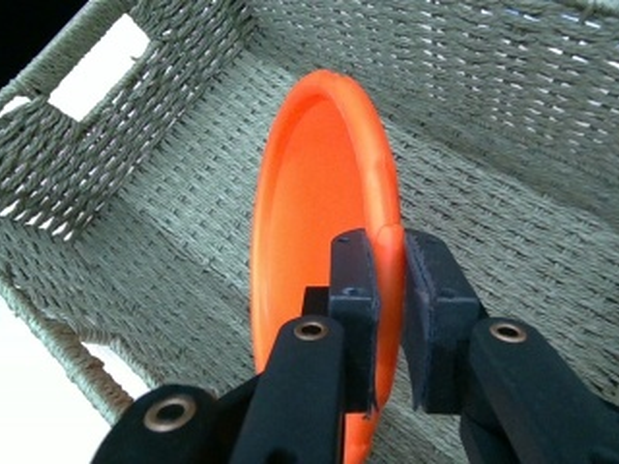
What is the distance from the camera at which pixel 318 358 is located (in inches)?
2.50

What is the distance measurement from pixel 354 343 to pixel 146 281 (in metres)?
0.286

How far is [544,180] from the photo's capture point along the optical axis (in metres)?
0.261

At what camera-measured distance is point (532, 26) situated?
19.8 cm

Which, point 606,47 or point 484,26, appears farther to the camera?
point 484,26

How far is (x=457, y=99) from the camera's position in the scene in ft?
0.926

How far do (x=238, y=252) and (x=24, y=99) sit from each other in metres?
0.168

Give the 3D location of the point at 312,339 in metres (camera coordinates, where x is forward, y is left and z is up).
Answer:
(0.068, -0.001, -0.017)

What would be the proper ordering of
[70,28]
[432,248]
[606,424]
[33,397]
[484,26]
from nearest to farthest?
1. [606,424]
2. [432,248]
3. [484,26]
4. [70,28]
5. [33,397]

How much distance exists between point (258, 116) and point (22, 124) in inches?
6.31

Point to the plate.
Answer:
[320, 223]

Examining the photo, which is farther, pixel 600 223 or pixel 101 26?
pixel 101 26

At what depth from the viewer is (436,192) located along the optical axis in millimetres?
282

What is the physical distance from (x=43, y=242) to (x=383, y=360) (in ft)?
1.003

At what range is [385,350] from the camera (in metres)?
0.089

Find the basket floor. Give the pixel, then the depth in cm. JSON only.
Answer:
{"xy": [530, 240], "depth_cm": 25.2}

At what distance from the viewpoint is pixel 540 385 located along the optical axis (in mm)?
53

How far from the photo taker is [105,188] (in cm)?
35.4

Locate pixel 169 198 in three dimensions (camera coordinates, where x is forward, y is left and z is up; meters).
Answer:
(0.350, 0.113, 0.027)
